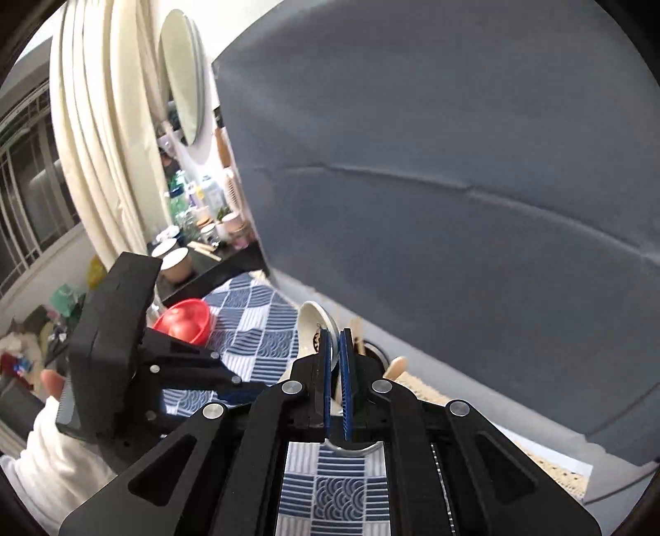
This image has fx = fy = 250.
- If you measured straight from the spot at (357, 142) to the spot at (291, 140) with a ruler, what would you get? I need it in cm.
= 14.5
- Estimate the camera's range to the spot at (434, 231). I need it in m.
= 0.279
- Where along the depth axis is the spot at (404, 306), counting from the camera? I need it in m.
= 0.396
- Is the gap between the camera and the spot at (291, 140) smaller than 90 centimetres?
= yes
